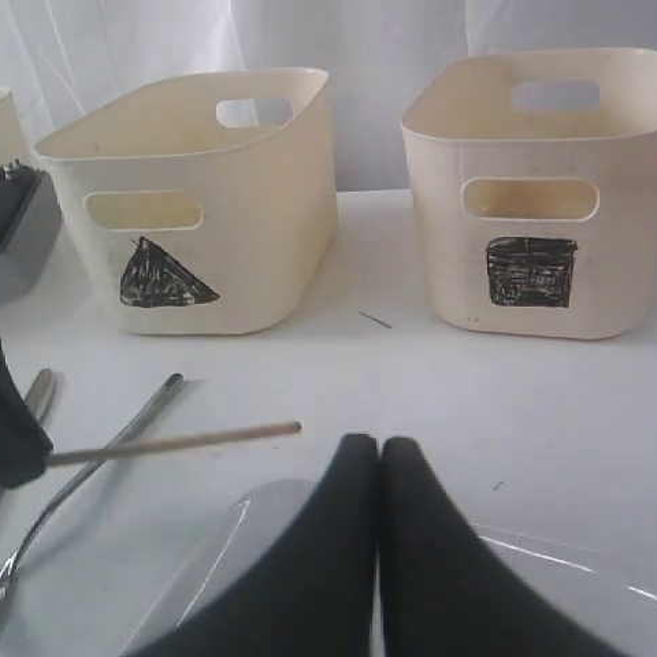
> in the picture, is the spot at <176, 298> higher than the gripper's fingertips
yes
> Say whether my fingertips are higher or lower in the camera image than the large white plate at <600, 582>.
higher
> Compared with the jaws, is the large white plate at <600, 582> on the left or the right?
right
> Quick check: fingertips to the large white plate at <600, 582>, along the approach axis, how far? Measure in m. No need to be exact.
0.12 m
